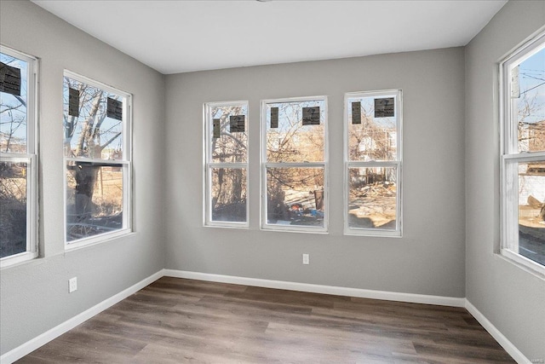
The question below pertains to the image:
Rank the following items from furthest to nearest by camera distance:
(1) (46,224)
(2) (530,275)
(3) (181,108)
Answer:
(3) (181,108) > (1) (46,224) > (2) (530,275)

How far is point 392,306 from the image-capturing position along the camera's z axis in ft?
10.2

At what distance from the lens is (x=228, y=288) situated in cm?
360

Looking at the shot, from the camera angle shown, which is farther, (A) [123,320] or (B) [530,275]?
(A) [123,320]

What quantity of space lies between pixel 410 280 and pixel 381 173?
47.0 inches

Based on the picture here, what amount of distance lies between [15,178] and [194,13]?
1892 millimetres

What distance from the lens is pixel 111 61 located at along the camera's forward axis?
312cm

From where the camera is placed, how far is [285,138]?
143 inches

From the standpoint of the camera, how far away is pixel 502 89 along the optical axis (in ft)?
8.09

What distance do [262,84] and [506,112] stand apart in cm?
243

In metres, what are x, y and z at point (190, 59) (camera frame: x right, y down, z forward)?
(-0.94, -1.41, 3.44)

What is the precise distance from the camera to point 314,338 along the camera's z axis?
2514 mm

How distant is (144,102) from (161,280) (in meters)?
2.24

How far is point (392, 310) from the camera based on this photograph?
119 inches

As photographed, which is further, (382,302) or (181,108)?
(181,108)

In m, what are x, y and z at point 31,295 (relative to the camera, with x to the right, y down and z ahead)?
(-1.87, 0.88, 2.32)

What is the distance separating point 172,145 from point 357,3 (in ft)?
8.95

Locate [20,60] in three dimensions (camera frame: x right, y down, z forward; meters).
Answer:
(-1.94, -0.93, 2.31)

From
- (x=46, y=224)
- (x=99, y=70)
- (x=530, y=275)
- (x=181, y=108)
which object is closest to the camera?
(x=530, y=275)

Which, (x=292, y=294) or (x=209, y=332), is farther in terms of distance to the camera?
(x=292, y=294)

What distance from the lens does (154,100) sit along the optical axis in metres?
3.81

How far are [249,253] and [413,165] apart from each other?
2.15 m

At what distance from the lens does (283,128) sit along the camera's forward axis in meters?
3.63
